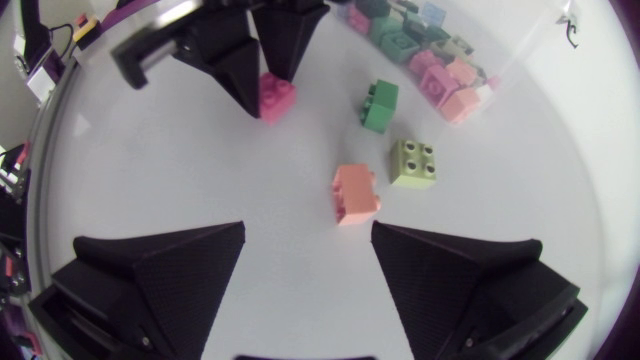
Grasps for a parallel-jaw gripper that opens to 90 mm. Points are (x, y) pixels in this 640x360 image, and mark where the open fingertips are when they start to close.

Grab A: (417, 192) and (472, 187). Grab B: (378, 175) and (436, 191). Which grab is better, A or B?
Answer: B

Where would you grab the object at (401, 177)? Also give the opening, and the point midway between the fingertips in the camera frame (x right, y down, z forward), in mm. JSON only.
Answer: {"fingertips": [[378, 162], [436, 172]], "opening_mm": 53, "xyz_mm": [78, -1, 169]}

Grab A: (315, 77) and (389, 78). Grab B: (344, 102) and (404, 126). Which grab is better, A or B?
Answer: B

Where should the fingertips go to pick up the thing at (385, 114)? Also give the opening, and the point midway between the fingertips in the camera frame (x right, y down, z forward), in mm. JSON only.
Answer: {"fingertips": [[350, 103], [399, 120]], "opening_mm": 46, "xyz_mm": [56, -49, 188]}

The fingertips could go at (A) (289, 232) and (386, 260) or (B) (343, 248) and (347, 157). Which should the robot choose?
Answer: B

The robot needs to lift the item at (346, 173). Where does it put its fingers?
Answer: [[318, 203], [382, 197]]

